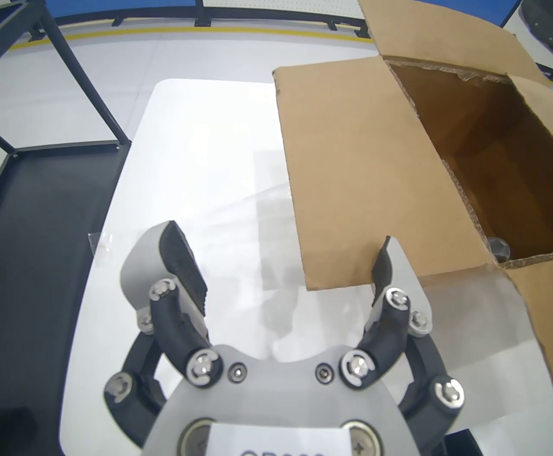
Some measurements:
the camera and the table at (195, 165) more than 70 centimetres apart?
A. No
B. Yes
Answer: A
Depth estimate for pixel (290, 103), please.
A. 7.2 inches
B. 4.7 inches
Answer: A
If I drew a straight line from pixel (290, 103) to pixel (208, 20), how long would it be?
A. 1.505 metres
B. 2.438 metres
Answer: B
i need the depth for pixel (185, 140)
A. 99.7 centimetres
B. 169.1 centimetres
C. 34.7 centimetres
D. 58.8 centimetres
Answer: C
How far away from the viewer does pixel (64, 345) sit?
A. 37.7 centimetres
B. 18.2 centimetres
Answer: A
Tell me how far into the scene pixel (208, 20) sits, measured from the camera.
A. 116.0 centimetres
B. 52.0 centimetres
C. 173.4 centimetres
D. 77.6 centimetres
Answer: C
